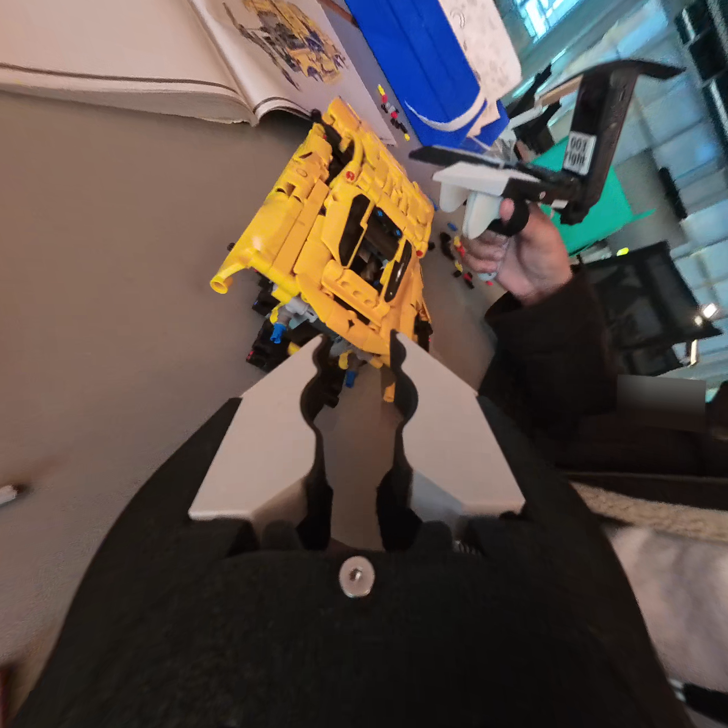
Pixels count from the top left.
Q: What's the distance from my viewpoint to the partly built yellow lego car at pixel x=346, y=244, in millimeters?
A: 159 mm
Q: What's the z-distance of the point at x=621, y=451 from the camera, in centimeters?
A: 31.2 cm
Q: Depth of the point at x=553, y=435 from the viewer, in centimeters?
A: 36.9 cm
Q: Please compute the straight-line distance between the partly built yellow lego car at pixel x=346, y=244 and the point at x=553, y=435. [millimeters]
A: 350 mm
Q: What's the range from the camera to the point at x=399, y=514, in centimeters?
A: 19.7 cm
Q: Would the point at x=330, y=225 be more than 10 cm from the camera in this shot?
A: Yes
